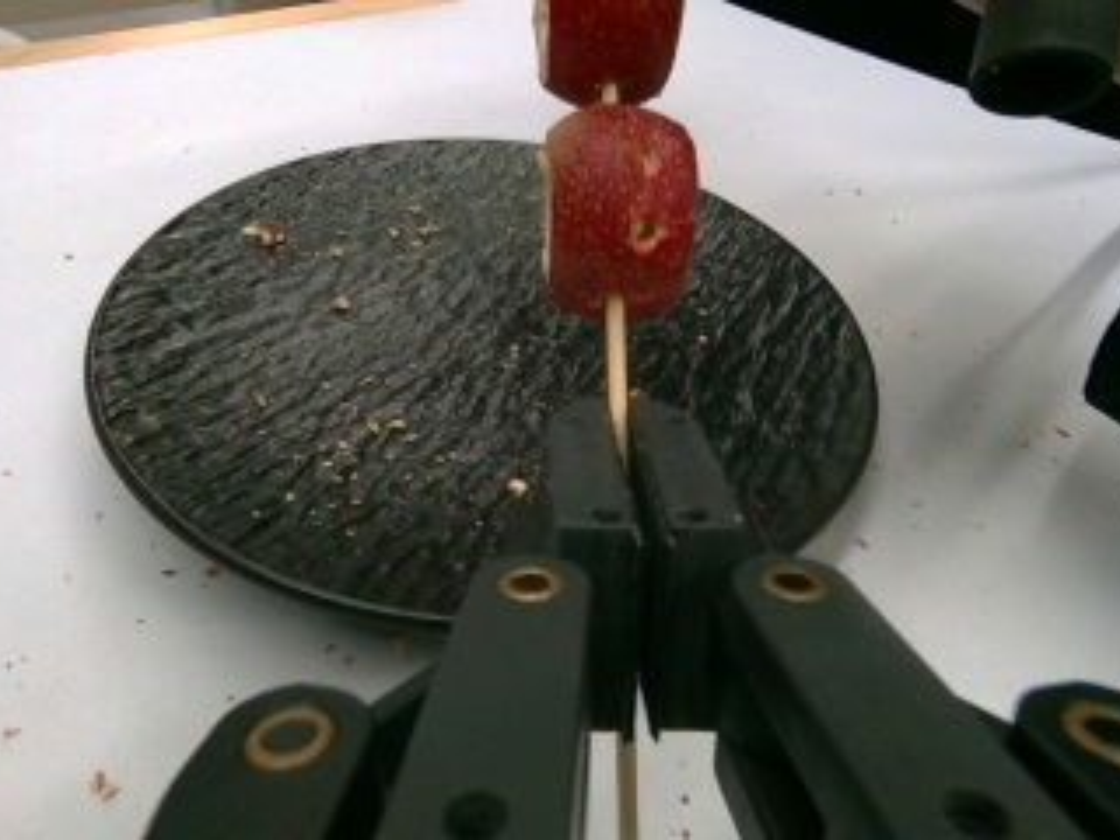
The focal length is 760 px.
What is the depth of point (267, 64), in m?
0.38
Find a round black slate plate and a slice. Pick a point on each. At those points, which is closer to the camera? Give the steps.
Round black slate plate: at (320, 432), depth ~ 18.5 cm
Slice: at (617, 162), depth ~ 9.5 cm
Comparison: 9.5 < 18.5
Closer: slice
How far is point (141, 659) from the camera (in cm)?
15.2
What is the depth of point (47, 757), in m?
0.14
